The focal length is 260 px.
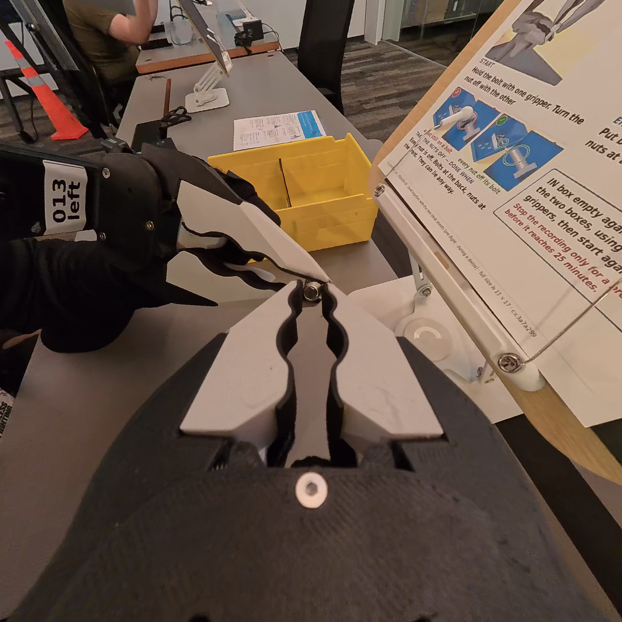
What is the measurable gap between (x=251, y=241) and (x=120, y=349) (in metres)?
0.36

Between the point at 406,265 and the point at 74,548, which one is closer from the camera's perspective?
the point at 74,548

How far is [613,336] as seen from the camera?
0.14m

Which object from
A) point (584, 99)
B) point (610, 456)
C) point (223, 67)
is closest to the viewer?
point (610, 456)

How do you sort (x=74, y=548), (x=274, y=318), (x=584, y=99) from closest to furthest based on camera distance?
(x=74, y=548), (x=274, y=318), (x=584, y=99)

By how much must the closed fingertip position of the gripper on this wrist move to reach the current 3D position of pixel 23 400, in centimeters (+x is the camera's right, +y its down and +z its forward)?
(-38.8, 13.6, 19.9)

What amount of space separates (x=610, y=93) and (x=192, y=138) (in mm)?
982

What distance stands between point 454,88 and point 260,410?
12.78 inches

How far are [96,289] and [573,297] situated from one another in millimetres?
464

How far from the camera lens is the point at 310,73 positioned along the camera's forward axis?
4.456 ft

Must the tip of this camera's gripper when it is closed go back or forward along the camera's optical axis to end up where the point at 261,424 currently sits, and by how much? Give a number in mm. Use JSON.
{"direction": "back", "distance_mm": 86}

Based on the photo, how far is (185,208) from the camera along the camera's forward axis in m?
0.16

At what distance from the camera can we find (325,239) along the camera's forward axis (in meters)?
0.45

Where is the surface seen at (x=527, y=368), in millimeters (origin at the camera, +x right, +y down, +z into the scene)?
(123, 33, 149)

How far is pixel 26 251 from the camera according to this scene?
0.33m

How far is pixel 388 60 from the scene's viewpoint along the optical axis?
3.38 meters

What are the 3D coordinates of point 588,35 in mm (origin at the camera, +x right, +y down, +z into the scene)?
(184, -182, 172)

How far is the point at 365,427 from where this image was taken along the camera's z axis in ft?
0.22

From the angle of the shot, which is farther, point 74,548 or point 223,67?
point 223,67

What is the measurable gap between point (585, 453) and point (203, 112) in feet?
4.20

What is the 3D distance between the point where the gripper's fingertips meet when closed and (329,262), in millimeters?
313

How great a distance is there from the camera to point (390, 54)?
3505mm

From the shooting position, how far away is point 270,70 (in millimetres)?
1217

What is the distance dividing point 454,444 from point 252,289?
0.407 ft

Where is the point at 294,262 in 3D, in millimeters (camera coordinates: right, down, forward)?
(-9, -27, 147)

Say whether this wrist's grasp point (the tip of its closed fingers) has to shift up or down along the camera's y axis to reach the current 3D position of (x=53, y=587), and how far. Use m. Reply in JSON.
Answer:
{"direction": "down", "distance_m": 0.058}
